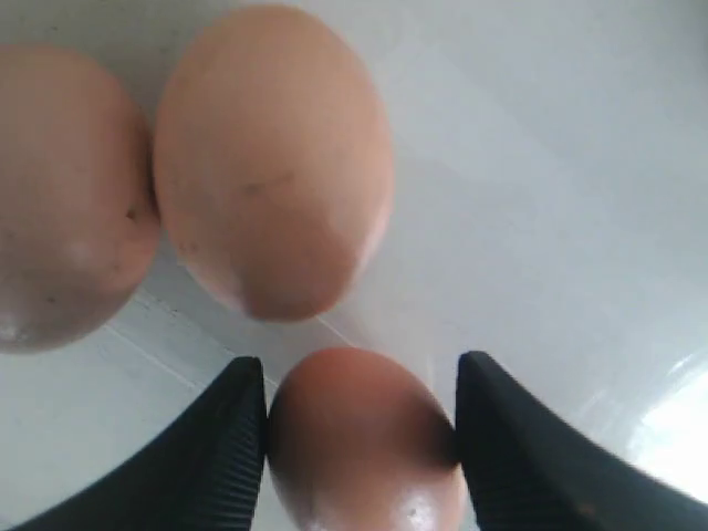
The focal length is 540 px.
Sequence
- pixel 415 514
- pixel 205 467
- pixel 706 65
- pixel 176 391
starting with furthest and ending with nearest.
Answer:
pixel 176 391 > pixel 706 65 > pixel 415 514 > pixel 205 467

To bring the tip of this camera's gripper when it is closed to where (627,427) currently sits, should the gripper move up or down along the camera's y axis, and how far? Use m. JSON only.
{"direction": "down", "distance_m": 0.022}

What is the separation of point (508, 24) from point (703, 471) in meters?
0.155

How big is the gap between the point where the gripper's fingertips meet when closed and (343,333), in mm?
28

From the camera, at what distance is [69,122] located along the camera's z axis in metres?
0.085

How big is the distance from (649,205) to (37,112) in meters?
0.135

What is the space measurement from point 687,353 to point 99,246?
156 millimetres

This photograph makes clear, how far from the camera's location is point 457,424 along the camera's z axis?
4.60 inches

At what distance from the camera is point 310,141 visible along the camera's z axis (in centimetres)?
8.5

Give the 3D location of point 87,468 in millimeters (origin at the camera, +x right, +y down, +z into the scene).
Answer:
(-76, 64, 158)

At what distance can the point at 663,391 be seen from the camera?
16.2cm

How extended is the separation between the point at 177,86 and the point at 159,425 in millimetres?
102

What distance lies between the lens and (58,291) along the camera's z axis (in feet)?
0.289

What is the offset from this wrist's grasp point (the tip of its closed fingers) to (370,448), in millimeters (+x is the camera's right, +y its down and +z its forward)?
(2, 6, -14)

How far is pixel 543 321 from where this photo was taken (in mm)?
150

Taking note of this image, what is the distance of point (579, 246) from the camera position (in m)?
0.142

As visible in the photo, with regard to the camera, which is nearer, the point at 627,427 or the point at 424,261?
the point at 424,261

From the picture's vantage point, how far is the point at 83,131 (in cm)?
8.6

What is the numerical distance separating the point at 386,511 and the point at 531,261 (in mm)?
72

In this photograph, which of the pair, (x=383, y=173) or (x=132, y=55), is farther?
(x=132, y=55)

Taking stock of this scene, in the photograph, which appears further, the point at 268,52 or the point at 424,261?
the point at 424,261

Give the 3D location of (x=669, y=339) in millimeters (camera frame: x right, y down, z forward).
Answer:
(89, 27, 155)

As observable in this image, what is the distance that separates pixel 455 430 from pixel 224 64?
8.7 centimetres

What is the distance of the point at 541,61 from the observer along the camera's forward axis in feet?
0.404

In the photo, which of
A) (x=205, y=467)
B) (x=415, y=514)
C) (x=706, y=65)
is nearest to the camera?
(x=205, y=467)

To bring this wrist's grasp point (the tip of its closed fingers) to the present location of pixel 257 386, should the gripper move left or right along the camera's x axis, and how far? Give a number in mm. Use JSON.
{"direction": "left", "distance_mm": 21}

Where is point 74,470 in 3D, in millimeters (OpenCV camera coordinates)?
(-80, 65, 158)
